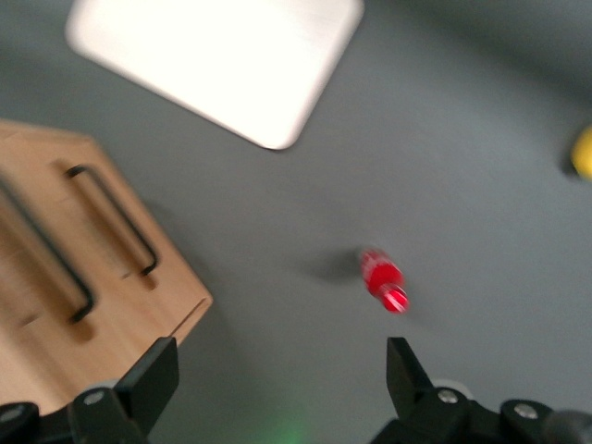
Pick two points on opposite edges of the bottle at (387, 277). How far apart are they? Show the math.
Physical size ≈ 5.2 cm
Opposite edges: (370, 292), (398, 269)
Size in the image = √((398 − 370)² + (292 − 269)²) = 36 px
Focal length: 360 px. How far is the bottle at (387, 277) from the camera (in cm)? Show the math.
Distance from the camera = focal length × physical size / size in the image = 360 × 5.2 / 36 = 52.0 cm
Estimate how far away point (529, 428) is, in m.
0.082
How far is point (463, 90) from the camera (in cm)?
54.9
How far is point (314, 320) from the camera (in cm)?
61.6
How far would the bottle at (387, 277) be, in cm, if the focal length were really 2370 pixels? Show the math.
Distance from the camera = focal length × physical size / size in the image = 2370 × 5.2 / 36 = 342.3 cm
